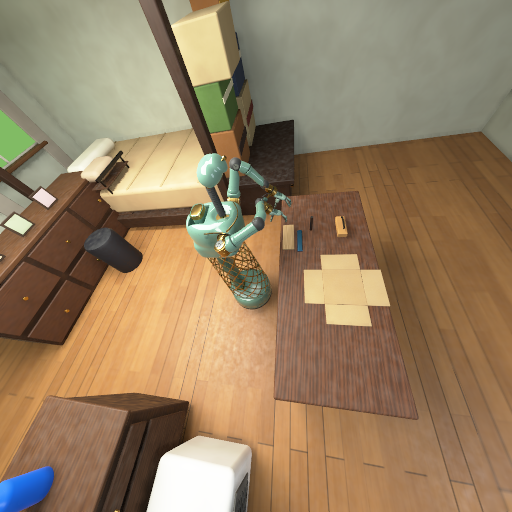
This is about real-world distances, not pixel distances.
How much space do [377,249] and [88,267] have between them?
11.260 ft

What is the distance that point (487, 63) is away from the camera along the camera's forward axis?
218.7 centimetres

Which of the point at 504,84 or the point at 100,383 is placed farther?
the point at 504,84

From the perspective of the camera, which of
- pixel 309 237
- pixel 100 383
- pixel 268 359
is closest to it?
pixel 309 237

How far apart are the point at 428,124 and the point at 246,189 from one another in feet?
9.214

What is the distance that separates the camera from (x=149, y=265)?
257.3 cm

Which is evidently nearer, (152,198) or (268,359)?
(268,359)

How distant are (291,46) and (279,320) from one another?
302.6 cm

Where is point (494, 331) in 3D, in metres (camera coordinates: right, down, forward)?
(1.879, 0.595, 1.516)

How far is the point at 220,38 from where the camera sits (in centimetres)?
138.8

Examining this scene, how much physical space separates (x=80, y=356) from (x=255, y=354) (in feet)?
6.275

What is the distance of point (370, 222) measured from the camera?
2.275 m

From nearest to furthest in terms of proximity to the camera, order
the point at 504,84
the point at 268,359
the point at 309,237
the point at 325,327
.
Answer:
the point at 325,327 < the point at 309,237 < the point at 268,359 < the point at 504,84

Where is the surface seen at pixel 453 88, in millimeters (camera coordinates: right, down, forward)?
(2454, -2082, 2391)

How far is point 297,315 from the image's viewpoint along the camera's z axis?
1089 millimetres

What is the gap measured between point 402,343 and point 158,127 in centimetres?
426.7

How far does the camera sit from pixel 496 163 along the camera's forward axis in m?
2.387

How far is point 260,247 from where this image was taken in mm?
2384

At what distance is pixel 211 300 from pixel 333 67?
3.139 meters

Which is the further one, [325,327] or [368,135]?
[368,135]

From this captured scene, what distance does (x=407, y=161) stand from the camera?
2.698 m

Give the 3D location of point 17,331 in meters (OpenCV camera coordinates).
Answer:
(-2.224, 0.704, 1.795)

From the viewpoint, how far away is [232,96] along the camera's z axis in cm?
195.8
